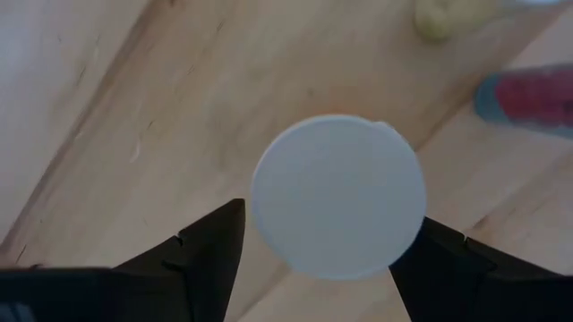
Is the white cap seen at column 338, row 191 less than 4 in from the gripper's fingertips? Yes.
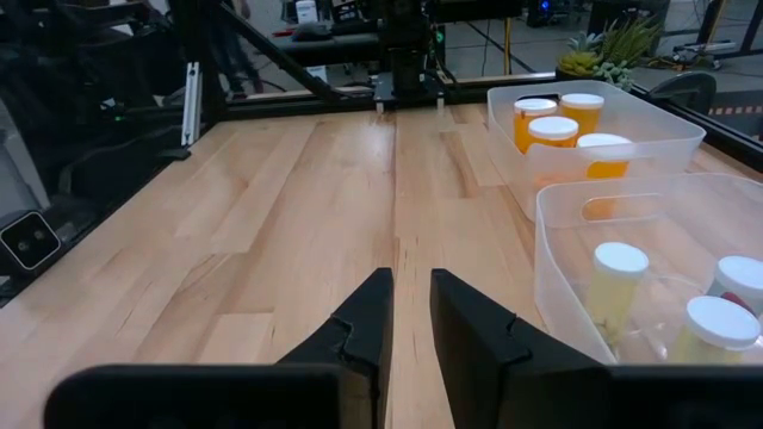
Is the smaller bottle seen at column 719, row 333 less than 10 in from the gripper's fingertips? Yes.
